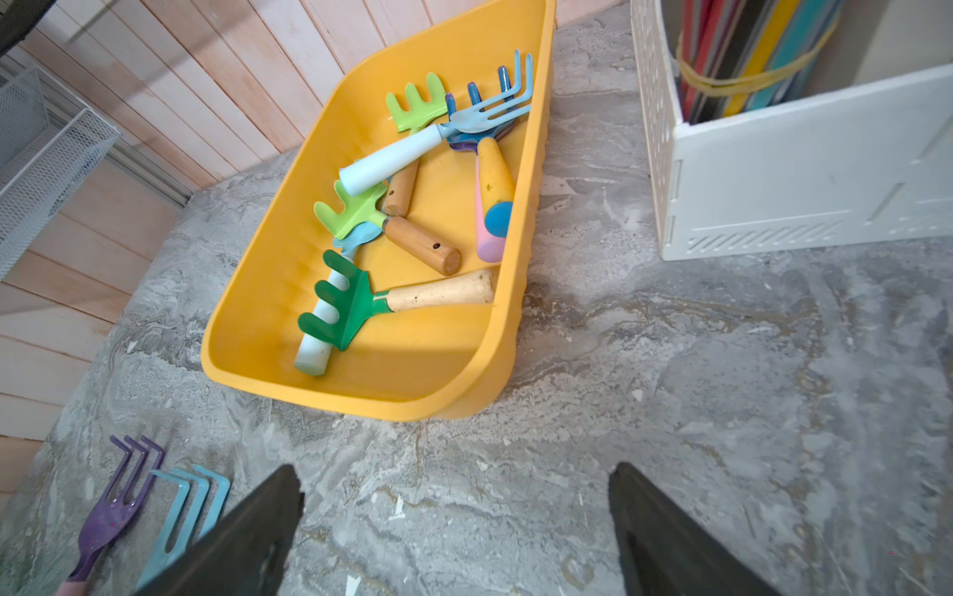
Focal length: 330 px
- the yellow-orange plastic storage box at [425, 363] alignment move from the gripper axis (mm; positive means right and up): (-25, -64)
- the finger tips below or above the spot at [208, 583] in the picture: above
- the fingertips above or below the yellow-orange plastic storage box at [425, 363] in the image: below
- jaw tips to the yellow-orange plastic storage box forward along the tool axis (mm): 135
